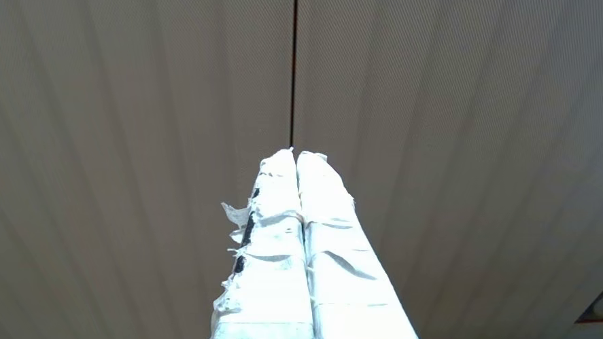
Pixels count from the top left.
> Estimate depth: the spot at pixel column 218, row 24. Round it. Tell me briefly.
Maybe 12 inches.
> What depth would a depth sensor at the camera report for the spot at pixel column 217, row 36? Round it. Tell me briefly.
That's 13 inches.
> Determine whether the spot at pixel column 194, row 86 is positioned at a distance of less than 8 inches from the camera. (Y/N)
N
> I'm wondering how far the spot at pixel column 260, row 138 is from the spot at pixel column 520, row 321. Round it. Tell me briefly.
20 inches
